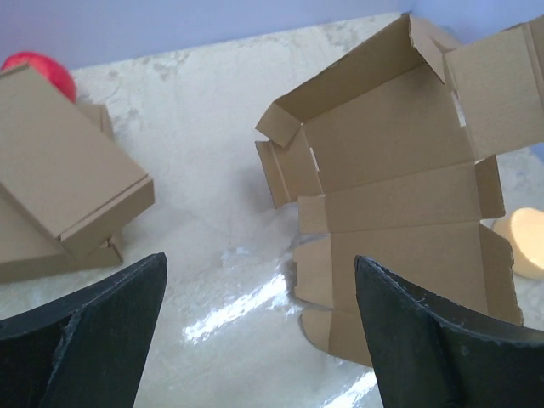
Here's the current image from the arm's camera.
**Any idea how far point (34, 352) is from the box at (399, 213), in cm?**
29.5

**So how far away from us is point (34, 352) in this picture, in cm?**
6.6

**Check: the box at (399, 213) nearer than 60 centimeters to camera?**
yes

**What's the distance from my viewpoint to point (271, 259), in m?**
0.419

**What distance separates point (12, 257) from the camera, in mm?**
293

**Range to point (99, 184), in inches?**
11.4

